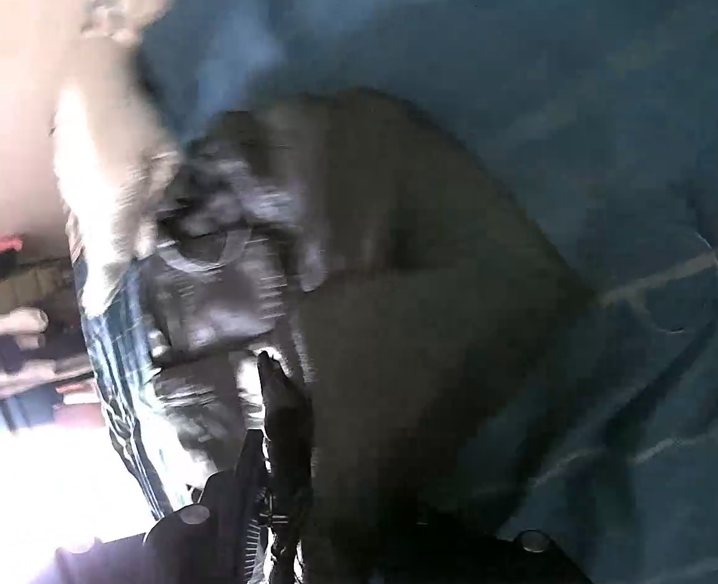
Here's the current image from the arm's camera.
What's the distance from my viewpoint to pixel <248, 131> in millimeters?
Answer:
119 millimeters.
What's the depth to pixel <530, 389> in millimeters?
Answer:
87 millimeters.
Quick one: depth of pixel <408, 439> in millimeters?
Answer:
90 millimeters.
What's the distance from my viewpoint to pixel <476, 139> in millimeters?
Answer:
87 millimeters.
